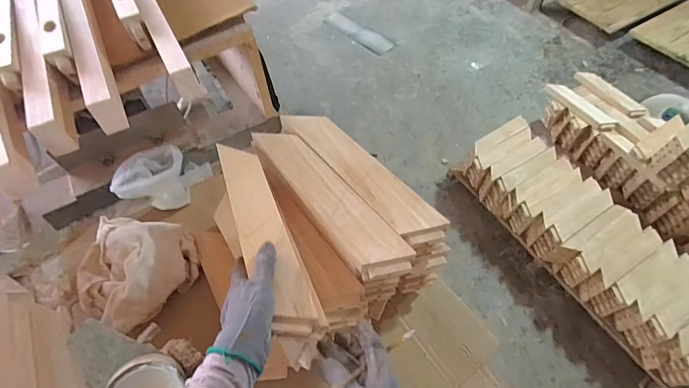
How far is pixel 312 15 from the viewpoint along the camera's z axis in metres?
2.228

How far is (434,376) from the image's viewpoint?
54.4cm

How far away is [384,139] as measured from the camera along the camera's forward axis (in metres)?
1.719

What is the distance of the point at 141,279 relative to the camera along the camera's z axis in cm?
53.6

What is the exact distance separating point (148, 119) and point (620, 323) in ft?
4.633

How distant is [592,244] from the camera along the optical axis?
1.147 m

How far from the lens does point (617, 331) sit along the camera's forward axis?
1131 mm

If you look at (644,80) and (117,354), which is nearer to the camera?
(117,354)

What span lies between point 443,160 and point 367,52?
0.811m

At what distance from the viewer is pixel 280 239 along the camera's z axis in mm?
463

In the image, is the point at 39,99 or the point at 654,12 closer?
the point at 39,99

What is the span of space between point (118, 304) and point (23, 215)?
254 mm

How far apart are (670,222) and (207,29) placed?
157.7cm

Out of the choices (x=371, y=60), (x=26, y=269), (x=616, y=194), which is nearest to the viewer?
(x=26, y=269)

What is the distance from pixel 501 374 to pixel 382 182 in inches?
40.47

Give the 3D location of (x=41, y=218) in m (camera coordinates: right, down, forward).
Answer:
(-0.538, 0.044, 0.643)

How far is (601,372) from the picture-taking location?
45.13 inches

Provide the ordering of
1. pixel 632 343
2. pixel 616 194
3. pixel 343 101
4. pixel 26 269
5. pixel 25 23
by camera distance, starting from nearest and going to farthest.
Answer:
pixel 25 23
pixel 26 269
pixel 632 343
pixel 616 194
pixel 343 101

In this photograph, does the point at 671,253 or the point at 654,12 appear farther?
the point at 654,12

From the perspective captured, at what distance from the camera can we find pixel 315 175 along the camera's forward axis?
0.518 m

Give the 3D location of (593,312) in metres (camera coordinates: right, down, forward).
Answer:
(0.810, 0.384, 1.178)

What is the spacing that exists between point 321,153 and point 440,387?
0.387 metres

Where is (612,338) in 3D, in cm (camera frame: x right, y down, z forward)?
(85.2, 46.1, 115.4)
